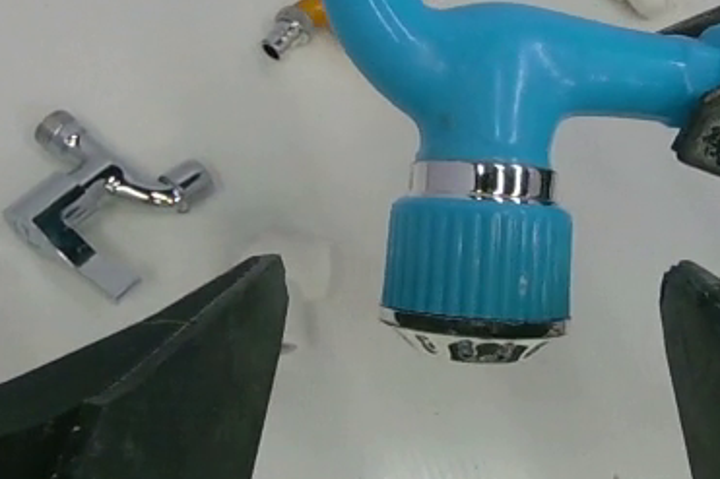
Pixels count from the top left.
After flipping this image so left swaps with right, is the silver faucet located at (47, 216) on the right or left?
right
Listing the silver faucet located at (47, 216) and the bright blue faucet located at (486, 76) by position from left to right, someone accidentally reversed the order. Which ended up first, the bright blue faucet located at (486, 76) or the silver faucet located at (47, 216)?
the bright blue faucet
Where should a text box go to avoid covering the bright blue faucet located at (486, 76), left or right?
left
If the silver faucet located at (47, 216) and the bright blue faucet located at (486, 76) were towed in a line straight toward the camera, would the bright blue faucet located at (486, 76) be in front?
yes
